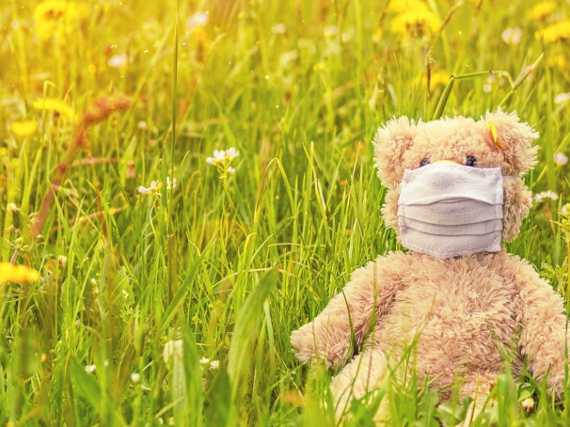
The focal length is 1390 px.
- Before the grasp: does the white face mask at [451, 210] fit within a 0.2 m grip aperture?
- yes
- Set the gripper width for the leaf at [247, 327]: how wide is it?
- 0.017 m
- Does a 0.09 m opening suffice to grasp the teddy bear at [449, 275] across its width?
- no
